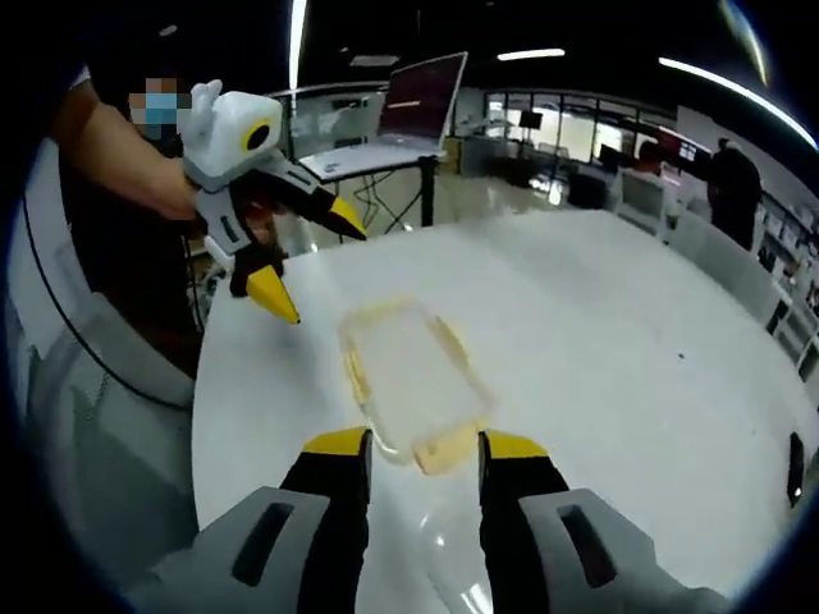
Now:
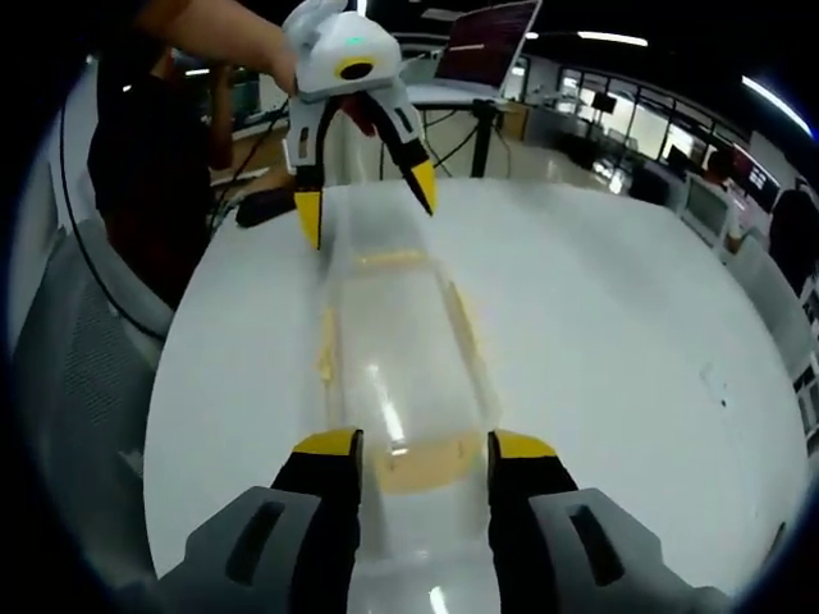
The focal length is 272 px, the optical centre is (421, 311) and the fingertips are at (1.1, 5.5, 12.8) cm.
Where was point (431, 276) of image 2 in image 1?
[416, 314]
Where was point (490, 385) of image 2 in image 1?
[485, 385]
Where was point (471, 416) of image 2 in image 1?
[476, 409]
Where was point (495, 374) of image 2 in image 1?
[487, 376]
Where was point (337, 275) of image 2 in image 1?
[339, 326]
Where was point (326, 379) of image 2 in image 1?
[362, 403]
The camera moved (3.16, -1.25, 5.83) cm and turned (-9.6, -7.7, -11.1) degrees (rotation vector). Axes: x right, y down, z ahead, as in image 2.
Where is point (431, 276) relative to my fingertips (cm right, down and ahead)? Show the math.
In image 1: (416, 314)
Lens distortion: small
Without the rotation = (416, 314) rotated by (9.6, 7.7, 11.1) degrees = (457, 271)
Shift in x = 457 − 431 = 26 px
Pixels from centre = 457 − 421 = 36 px
Depth = (focal length × move right − pixels from centre × move ahead) / shift = (272 × 3.16 − 36 × 5.83) / 26 = (859.52 − 209.88) / 26 = 649.64 / 26 = 25.0 cm
Right of the camera = (x − centre x) × depth / focal length = (431 − 421) × 25.0 / 272 = 0.9 cm
Down from the camera = (y − centre y) × depth / focal length = (276 − 311) × 25.0 / 272 = -3.2 cm
From the fingertips = (right, down, depth) − fingertips = (0.9, -3.2, 25.0) − (1.1, 5.5, 12.8) = (-0.2, -8.7, 12.2) cm
Would closing now pinch that exact spot? no
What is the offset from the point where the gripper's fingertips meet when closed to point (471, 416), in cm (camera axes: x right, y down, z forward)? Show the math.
In image 1: (476, 409)
Lens distortion: small
Without the rotation = (476, 409) rotated by (9.6, 7.7, 11.1) degrees = (496, 374)
Shift in y = 374 − 416 = -42 px
Pixels from centre = 374 − 311 = 63 px
Depth = (focal length × move down − pixels from centre × move ahead) / shift = (272 × (-1.25) − 63 × 5.83) / (-42) = (-340 − 367.29) / (-42) = -707.29 / (-42) = 16.8 cm
Right of the camera ≈ 3.3 cm
Down from the camera ≈ 6.9 cm
From the fingertips = (right, down, depth) − fingertips = (3.3, 6.9, 16.8) − (1.1, 5.5, 12.8) = (2.2, 1.4, 4.0) cm
Would closing now pinch that exact spot? no
